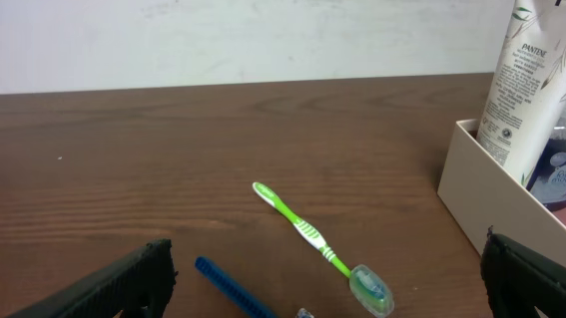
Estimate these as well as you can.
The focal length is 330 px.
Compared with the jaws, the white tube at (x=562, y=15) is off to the right.
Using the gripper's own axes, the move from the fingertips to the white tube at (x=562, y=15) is 156 mm right, 53 mm up and 151 mm forward.
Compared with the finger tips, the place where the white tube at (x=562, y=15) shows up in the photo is higher.
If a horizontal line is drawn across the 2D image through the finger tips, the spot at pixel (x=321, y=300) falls below it.
